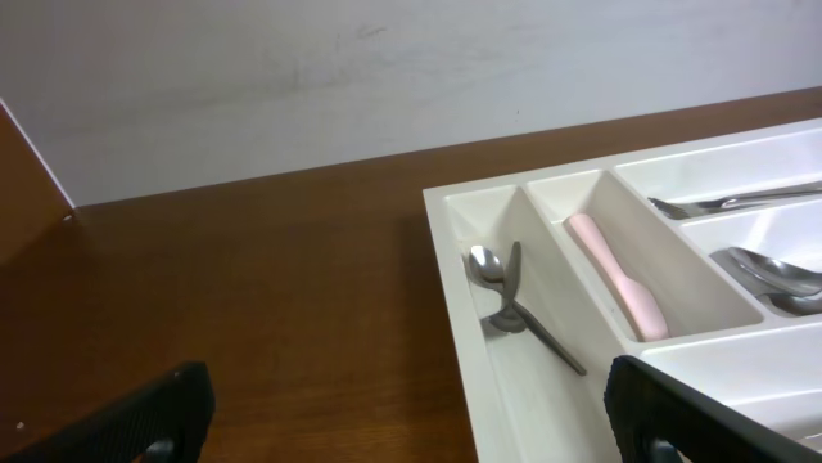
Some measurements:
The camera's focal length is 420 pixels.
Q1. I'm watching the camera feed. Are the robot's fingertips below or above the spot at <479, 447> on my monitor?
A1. above

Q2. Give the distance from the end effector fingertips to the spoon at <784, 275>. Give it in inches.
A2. 12.6 in

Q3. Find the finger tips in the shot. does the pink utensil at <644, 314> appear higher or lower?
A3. higher

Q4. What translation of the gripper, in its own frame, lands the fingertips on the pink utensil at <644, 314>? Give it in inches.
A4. right: 6.5 in / down: 4.3 in / forward: 6.6 in

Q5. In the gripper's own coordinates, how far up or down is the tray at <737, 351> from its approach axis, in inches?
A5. down: 3.2 in

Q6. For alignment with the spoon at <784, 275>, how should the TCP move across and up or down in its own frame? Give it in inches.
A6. right: 10.1 in / down: 3.1 in

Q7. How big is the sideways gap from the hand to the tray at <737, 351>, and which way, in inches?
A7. right: 6.9 in

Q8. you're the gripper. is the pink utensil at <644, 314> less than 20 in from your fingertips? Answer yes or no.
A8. yes

